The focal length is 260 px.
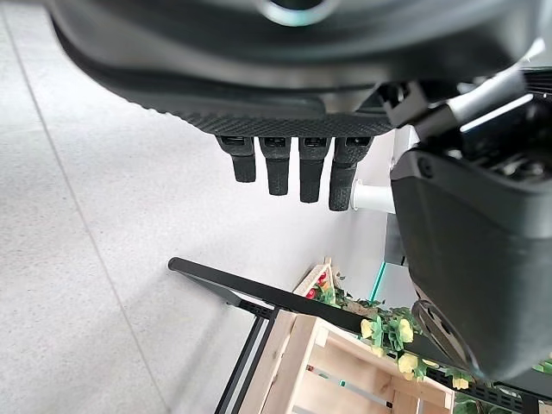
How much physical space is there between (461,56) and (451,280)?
5.2 cm

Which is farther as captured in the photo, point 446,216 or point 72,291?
point 72,291

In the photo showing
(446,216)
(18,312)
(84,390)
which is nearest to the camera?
(446,216)

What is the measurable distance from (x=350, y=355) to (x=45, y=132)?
0.65 m

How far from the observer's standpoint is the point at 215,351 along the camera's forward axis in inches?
31.49

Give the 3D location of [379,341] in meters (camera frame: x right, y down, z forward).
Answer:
(0.134, 0.188, 0.391)

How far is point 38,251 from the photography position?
40.3cm

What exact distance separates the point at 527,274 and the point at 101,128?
0.58 meters

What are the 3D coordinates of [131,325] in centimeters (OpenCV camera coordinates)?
(-33.1, 23.2, 54.8)

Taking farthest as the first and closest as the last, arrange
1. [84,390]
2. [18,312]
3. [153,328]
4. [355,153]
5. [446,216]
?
[153,328] → [84,390] → [18,312] → [355,153] → [446,216]

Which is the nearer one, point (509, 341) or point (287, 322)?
point (509, 341)

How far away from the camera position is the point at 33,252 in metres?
0.40

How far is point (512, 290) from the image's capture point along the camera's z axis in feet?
0.18

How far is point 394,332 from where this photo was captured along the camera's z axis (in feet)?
1.27

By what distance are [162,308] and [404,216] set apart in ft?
2.17

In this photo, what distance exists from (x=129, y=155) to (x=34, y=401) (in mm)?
443

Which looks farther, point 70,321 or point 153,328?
point 153,328

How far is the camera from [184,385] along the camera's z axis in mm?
703

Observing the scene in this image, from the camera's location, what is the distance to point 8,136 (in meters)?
0.36

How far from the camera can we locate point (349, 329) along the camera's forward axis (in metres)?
0.41

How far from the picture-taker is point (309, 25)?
0.04 meters

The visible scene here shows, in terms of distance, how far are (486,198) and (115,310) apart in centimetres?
63.0

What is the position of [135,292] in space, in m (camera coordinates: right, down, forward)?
(-0.322, 0.162, 0.548)
